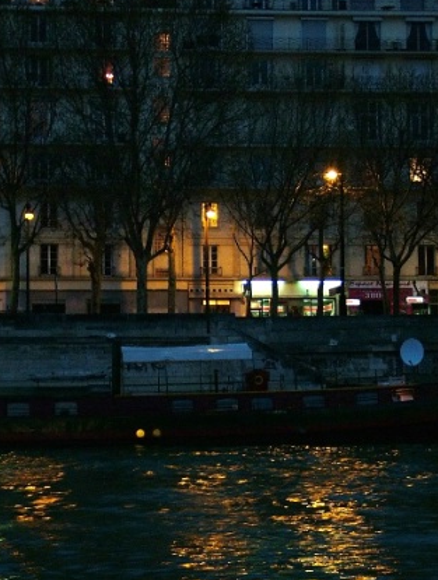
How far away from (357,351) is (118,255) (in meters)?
17.4

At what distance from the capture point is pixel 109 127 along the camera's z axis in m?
53.4

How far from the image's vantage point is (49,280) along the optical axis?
2555 inches

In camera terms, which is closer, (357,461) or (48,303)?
(357,461)

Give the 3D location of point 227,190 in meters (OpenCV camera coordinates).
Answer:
(0.34, -3.98, 61.63)

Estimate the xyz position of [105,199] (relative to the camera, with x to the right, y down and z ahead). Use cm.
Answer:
(-395, -317, 5351)

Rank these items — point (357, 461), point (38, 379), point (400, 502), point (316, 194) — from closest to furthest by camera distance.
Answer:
point (400, 502) → point (357, 461) → point (38, 379) → point (316, 194)

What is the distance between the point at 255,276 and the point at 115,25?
577 inches

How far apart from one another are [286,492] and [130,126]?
29105mm

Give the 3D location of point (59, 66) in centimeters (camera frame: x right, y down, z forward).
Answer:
(-568, -797, 5464)

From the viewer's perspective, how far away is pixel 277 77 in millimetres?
65850

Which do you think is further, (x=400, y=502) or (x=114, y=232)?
(x=114, y=232)

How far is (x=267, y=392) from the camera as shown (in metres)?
37.0

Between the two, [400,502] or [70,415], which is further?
[70,415]

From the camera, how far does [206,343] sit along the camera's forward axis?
1941 inches

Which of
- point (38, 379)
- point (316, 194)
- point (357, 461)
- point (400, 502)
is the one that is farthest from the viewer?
point (316, 194)

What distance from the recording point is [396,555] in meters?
19.5

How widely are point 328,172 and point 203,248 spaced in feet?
46.3

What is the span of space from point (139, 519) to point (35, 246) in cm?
4296

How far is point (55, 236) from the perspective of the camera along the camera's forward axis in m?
65.2

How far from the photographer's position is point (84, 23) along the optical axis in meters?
53.9

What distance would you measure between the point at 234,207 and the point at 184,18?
9294mm

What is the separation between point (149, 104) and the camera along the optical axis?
2254 inches
